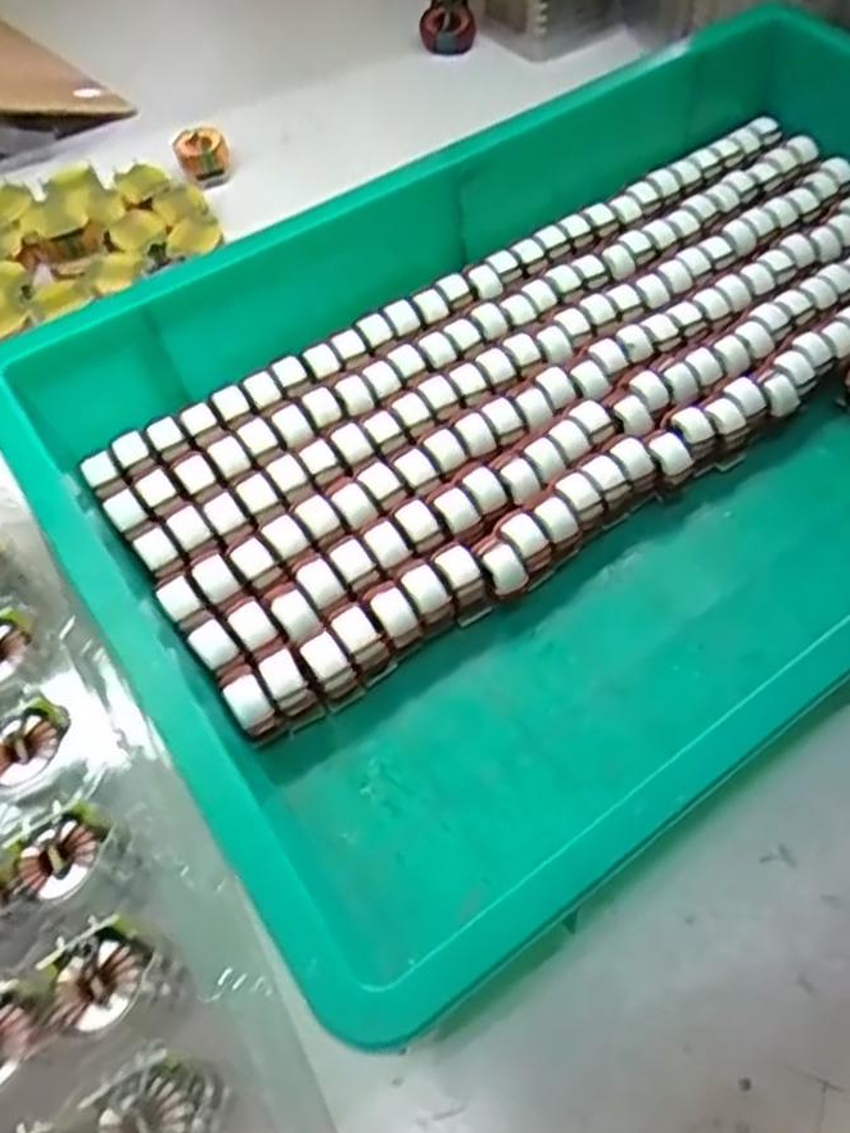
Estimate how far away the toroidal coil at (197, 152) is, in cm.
50.9
